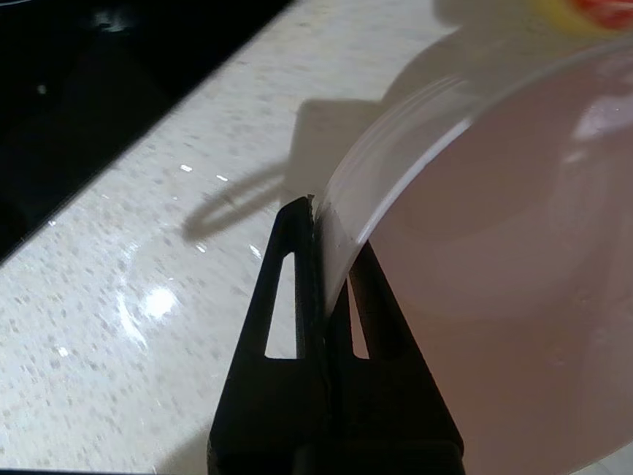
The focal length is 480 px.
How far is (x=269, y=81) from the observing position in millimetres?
209

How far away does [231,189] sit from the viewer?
21.5cm

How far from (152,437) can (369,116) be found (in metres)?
0.187

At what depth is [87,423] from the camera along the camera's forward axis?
228 millimetres

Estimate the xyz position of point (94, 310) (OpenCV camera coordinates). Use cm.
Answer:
(-10.8, 3.5, 22.0)

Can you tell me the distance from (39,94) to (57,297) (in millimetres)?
95

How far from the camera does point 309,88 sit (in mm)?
211

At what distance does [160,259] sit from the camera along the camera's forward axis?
0.218 meters

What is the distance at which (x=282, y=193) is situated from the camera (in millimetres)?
217

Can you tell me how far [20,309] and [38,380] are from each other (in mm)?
37

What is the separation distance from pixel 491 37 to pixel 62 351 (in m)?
0.247

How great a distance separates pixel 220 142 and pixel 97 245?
7.6cm

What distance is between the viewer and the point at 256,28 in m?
0.206

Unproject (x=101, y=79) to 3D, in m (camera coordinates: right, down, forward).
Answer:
(-0.096, -0.071, 0.204)

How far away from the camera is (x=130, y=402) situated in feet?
0.747

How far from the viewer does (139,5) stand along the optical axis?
0.200 meters

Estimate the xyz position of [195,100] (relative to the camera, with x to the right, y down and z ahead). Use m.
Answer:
(-0.054, -0.061, 0.208)

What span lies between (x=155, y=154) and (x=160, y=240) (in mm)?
40
